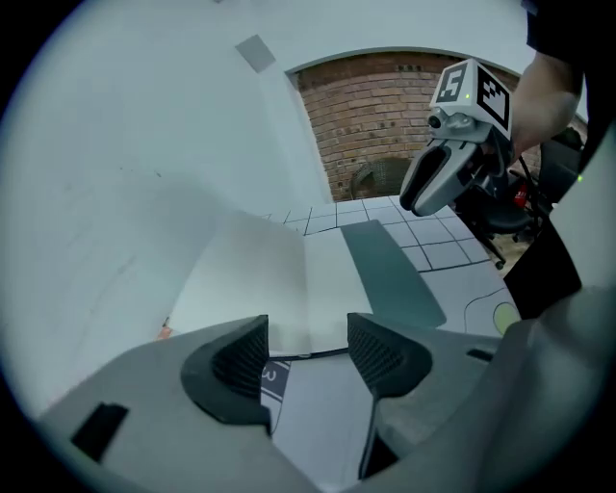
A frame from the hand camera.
Operator: Depth order question: does point (x=376, y=298) come after point (x=295, y=363) going away from the camera?
Robot: yes
Operator: Where along the depth axis is point (x=326, y=372), counting from the camera, in millimetres? Use a full sentence.
Robot: The z-distance from the camera to point (x=326, y=372) is 121 mm.
Operator: What distance is point (x=294, y=127) from the camera at, in millimetres? Use a full sentence.
Robot: Along the camera's viewing axis, point (x=294, y=127) is 794 mm out.
Operator: Distance of point (x=362, y=254) from the lens, in millimetres? Use a full sentence.
Robot: The depth of point (x=362, y=254) is 225 mm.
Operator: How far from point (x=294, y=127) is point (x=286, y=125), in millimetres? Use a full sentence.
Robot: Taking depth into account, point (x=286, y=125) and point (x=294, y=127) are 53 mm apart.
Operator: I'd like to know the distance between point (x=362, y=254) and point (x=376, y=298). I need it in millimetres. Use a full sentence.
Robot: As the crow flies, point (x=362, y=254) to point (x=376, y=298) is 79 mm.
Operator: If you measured straight from point (x=326, y=372) to point (x=387, y=301) with a ruler, what would you get, in millimetres? Use a full sentence.
Robot: The Euclidean distance from point (x=326, y=372) to point (x=387, y=301) measures 105 mm.
